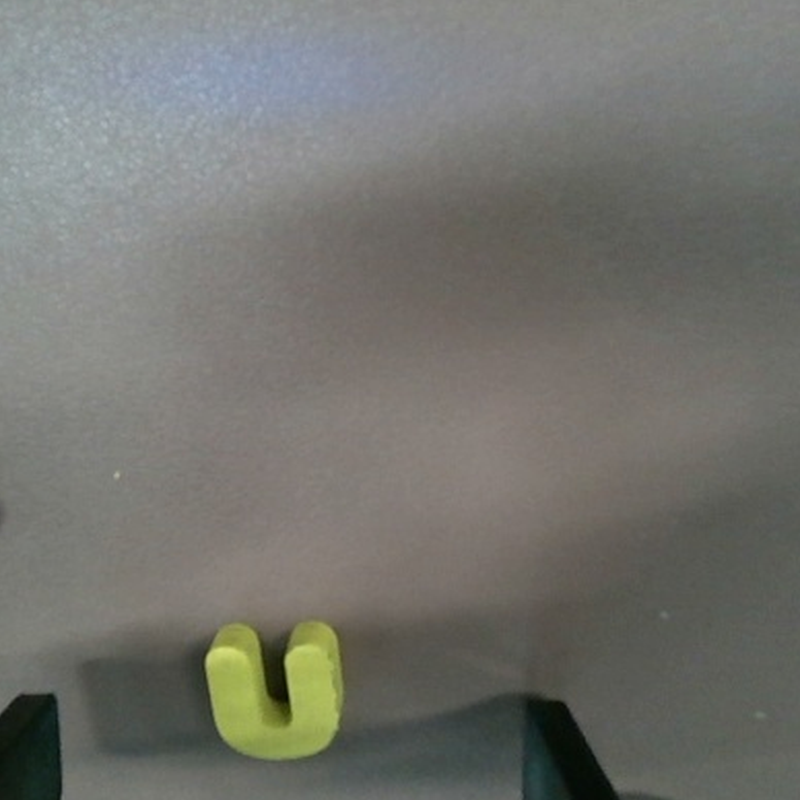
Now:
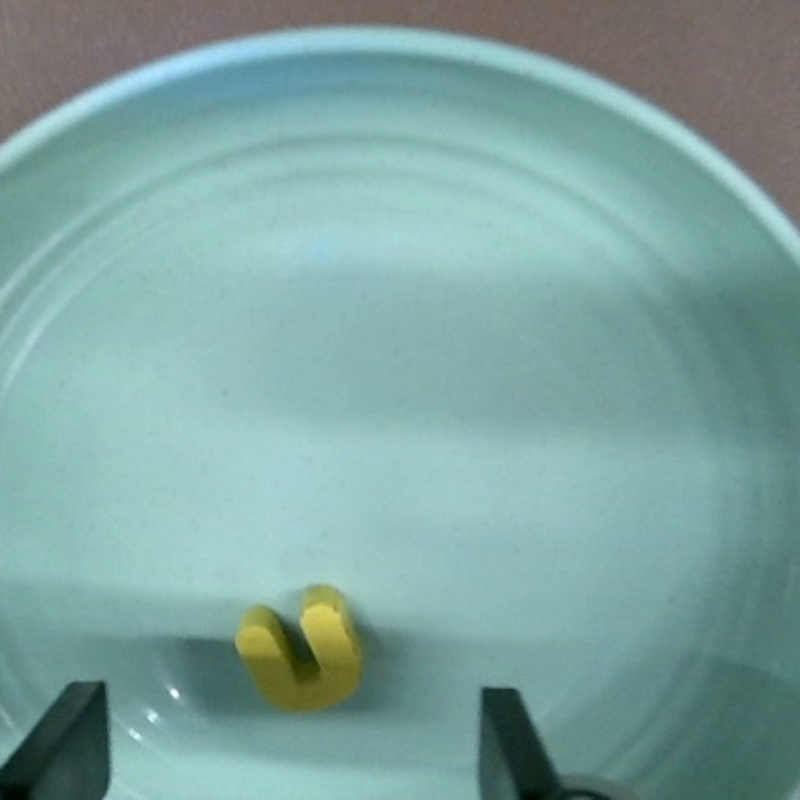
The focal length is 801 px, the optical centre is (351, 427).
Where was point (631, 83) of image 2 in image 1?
out of view
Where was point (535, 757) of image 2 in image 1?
on the gripper
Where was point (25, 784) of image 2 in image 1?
on the gripper
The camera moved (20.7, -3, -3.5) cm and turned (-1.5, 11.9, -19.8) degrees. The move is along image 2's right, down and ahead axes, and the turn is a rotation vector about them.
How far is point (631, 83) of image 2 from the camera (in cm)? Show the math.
Match in image 1: out of view, so can't triangulate
Depth ~ 14.5 cm
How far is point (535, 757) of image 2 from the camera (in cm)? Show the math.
Match in image 1: it moves with the camera, so can't triangulate
Depth ~ 12.5 cm
